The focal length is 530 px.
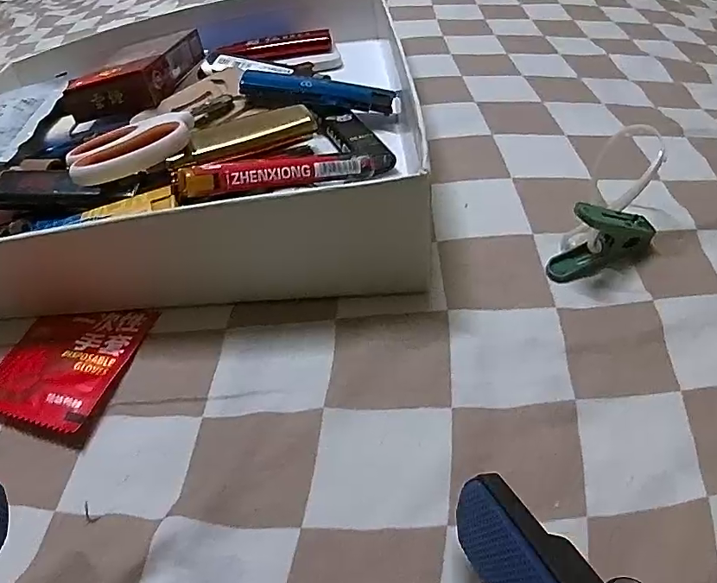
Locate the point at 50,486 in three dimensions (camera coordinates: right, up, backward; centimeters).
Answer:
(-9.5, -6.2, -14.0)

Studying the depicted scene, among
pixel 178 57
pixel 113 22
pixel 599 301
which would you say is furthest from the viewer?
pixel 113 22

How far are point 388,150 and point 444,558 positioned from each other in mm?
174

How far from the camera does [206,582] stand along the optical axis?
0.391ft

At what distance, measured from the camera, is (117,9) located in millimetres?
552

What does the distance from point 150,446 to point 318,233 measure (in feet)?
0.282

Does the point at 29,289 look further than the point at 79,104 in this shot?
No

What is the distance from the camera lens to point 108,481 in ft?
0.466

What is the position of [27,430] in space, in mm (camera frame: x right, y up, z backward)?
(-115, -49, -157)

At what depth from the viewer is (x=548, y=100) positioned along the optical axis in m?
0.281

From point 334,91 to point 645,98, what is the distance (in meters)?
0.195

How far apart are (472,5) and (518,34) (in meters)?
0.076

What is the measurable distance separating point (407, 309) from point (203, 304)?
0.076 meters

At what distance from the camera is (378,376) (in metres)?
0.166

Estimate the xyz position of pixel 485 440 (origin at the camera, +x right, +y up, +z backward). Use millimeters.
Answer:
(38, -42, -147)

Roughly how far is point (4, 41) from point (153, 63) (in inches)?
20.40

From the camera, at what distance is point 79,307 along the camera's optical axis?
0.644 ft

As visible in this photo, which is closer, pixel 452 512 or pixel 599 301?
pixel 452 512

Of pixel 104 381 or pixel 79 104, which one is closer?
pixel 104 381

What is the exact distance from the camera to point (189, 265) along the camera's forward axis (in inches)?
6.98

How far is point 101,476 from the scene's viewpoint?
14.3 cm

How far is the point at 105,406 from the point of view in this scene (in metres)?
0.164

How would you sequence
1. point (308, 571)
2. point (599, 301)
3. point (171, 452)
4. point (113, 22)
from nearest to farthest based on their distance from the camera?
point (308, 571) < point (171, 452) < point (599, 301) < point (113, 22)
